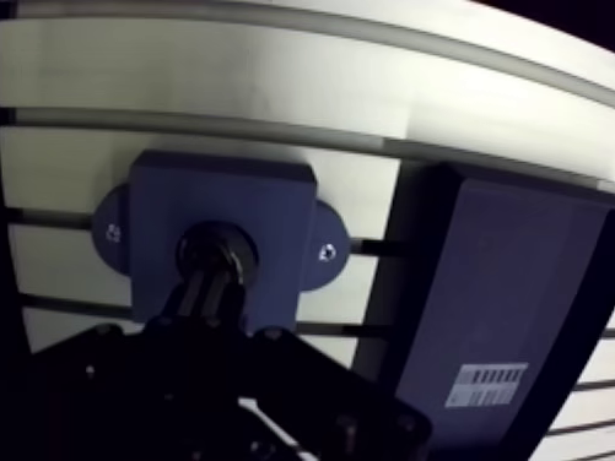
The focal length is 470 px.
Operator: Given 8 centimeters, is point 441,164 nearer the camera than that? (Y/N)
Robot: N
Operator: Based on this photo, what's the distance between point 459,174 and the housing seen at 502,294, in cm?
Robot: around 9.2 centimeters
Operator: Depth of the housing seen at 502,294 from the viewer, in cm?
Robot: around 24.1 centimeters
